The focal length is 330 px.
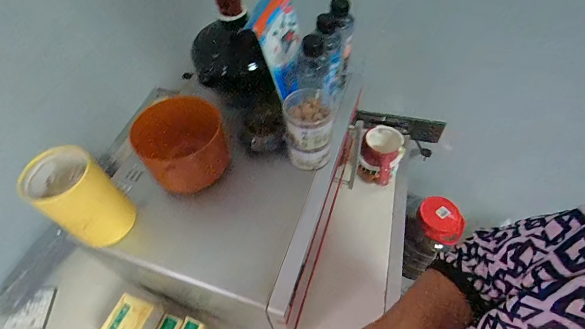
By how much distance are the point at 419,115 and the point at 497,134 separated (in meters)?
0.238

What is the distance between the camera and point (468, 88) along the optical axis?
787 millimetres

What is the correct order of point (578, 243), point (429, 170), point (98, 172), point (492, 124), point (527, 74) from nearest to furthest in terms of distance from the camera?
point (578, 243), point (98, 172), point (527, 74), point (492, 124), point (429, 170)

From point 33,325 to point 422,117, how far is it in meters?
1.043

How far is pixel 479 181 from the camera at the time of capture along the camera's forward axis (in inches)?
43.83

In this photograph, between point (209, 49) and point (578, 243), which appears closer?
point (578, 243)

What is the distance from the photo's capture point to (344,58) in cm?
58.9

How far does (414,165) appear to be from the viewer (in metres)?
1.095

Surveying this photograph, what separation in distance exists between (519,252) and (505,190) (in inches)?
38.94

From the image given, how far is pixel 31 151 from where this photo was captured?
31.26 inches

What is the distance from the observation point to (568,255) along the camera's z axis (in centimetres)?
22.6

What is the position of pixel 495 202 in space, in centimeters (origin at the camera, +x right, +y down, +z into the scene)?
(71.4, 13.2, 116.5)

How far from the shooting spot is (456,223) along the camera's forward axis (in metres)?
1.045

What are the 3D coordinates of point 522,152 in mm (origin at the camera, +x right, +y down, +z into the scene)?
(687, -36, 993)

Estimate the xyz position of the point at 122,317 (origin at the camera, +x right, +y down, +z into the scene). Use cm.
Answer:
(-30.1, 27.1, 58.8)

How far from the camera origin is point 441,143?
3.357 ft

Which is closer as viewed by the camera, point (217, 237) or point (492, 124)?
point (217, 237)

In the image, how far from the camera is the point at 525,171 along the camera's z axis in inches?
41.56

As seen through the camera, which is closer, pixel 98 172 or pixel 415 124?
pixel 98 172

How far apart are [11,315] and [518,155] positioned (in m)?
1.336

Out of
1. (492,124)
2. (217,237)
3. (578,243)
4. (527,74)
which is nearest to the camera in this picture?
(578,243)

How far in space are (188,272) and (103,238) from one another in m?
0.205

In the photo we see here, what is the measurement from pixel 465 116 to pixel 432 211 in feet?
1.054
